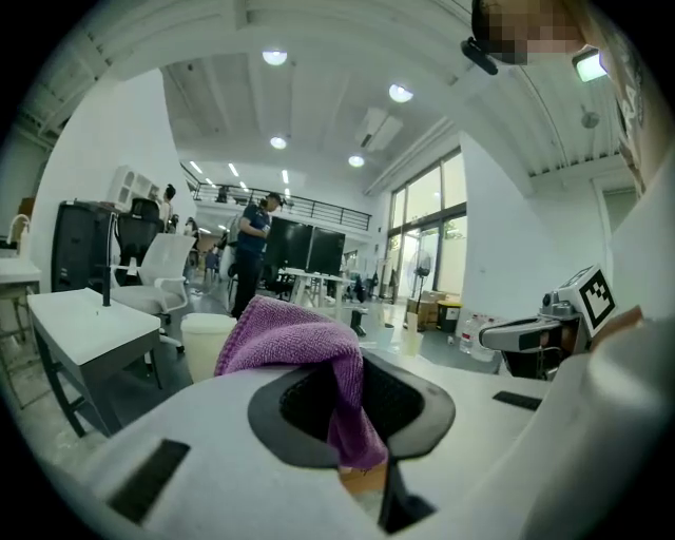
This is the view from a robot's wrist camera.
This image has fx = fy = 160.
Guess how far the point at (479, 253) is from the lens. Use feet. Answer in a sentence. The point at (479, 253) appears at a camera distance of 7.7 ft.
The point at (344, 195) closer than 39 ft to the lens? yes
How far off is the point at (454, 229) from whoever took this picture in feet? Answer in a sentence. The z-distance from the camera to the point at (454, 229) is 11.0 ft.
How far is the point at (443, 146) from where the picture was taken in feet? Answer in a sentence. Seen from the camera, the point at (443, 146) lies at a depth of 11.0 ft.
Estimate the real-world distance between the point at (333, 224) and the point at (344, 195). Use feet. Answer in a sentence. In the real scene, the point at (333, 224) and the point at (344, 195) are separated by 5.1 ft, point to point.
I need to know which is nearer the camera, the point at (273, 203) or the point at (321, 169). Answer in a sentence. Of the point at (273, 203) and the point at (321, 169), the lower depth value goes to the point at (273, 203).
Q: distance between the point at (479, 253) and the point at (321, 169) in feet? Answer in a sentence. Going straight from the point at (479, 253) to the point at (321, 169) covers 21.7 ft.
